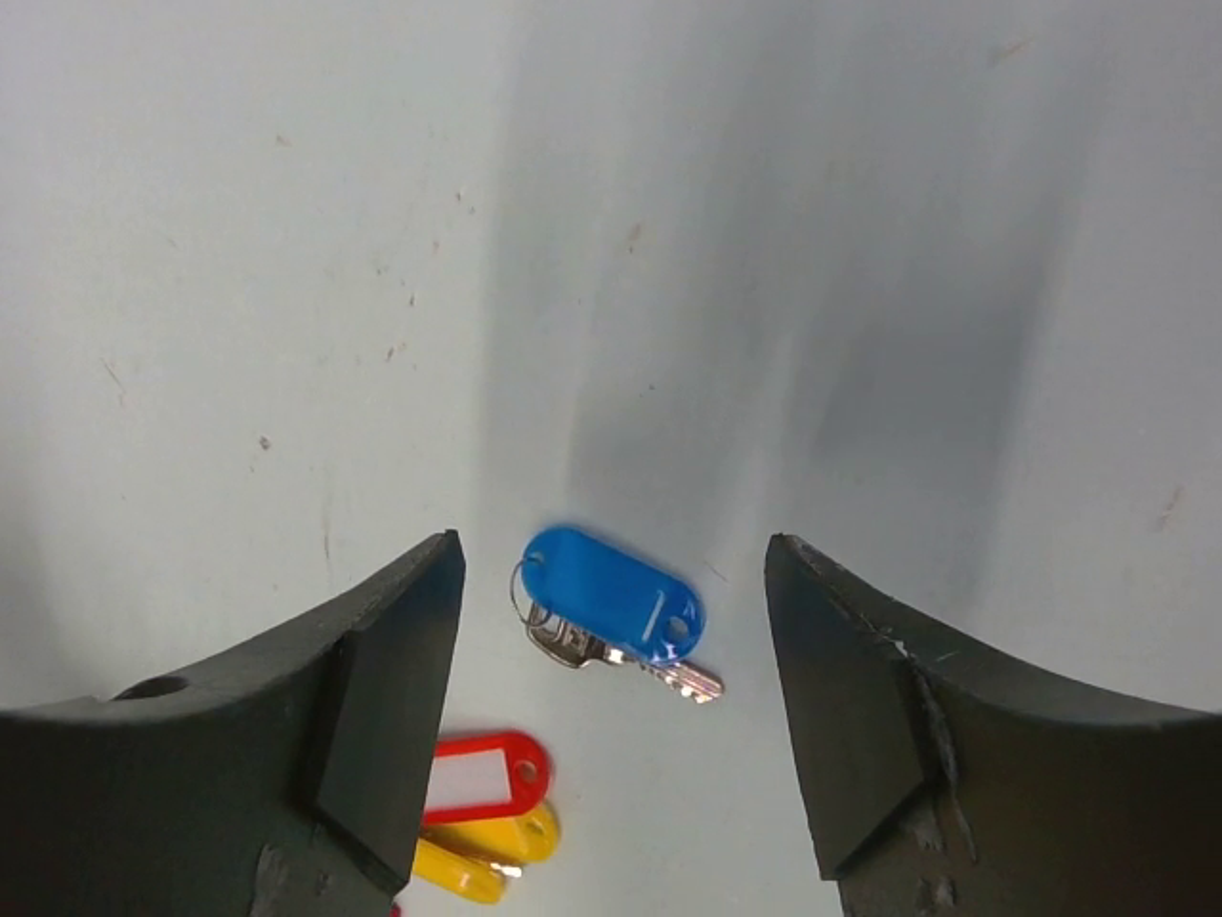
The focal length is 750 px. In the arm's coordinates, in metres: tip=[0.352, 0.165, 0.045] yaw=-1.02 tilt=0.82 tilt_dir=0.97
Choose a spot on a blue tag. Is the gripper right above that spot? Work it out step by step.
Blue tag: pixel (617, 597)
Going straight down, the gripper lands at: (667, 516)
Offset right in the image ~ -0.011 m
Offset up in the image ~ -0.020 m
Image right, in the arm's axes = (cos(yaw), sin(yaw)) = (cos(-1.02), sin(-1.02)) = (0.523, -0.852)
Image up, in the arm's axes = (-sin(yaw), cos(yaw)) = (0.852, 0.523)
Move = offset right * image right + offset up * image up = -0.011 * (0.523, -0.852) + (-0.020) * (0.852, 0.523) = (-0.023, -0.001) m
Target = tip + move = (0.352, 0.165) + (-0.023, -0.001) = (0.329, 0.164) m
Distance to move = sqrt((-0.023)**2 + (-0.001)**2) = 0.023 m
Lined up (within 0.02 m)? 0.023 >= 0.02, so no
